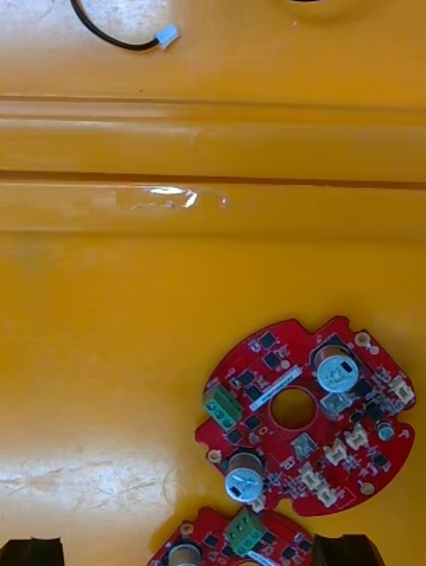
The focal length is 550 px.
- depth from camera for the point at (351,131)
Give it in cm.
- The point at (351,131) sits about 15.0 centimetres away.
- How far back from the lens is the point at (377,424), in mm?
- 235 millimetres.
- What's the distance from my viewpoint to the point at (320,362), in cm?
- Around 21.8 centimetres.
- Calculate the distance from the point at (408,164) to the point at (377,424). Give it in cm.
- approx 12.5 centimetres
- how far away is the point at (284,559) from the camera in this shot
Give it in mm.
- The camera is 267 millimetres from the point at (284,559).
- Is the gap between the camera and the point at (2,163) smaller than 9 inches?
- Yes.
